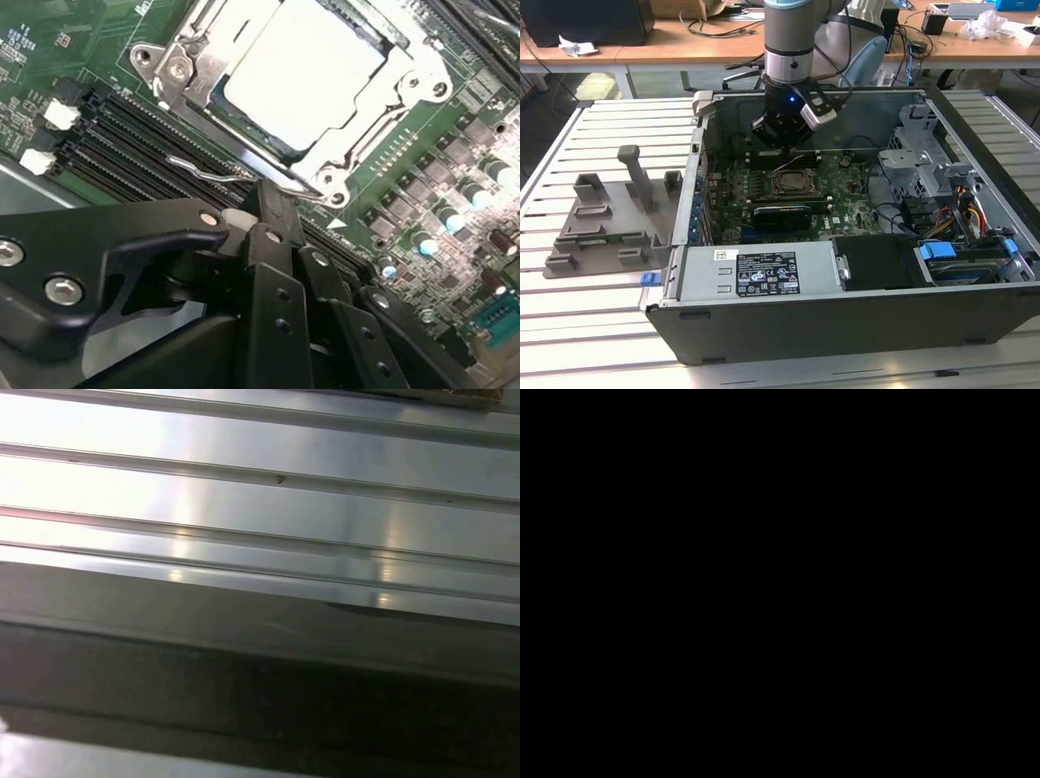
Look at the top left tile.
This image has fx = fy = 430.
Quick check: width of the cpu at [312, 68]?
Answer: 4 cm
